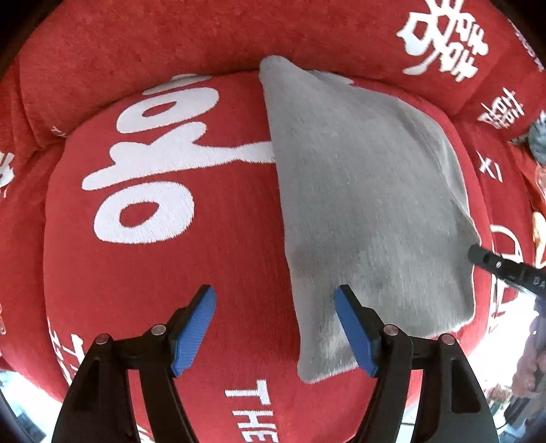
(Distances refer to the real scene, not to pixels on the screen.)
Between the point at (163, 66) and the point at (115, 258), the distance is 222 millimetres.
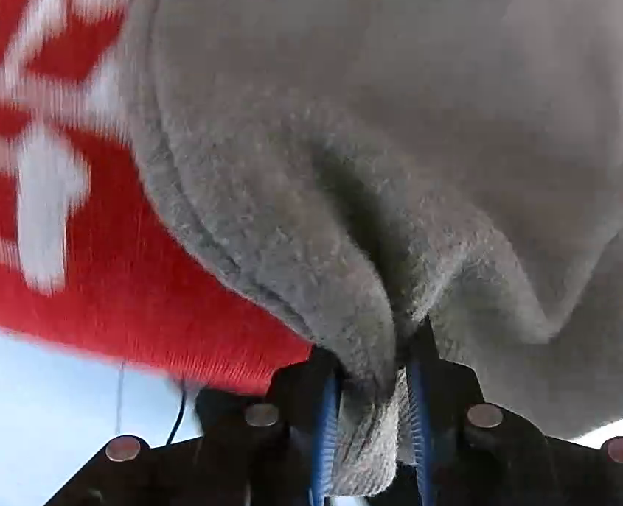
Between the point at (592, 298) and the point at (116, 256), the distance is 202 millimetres.
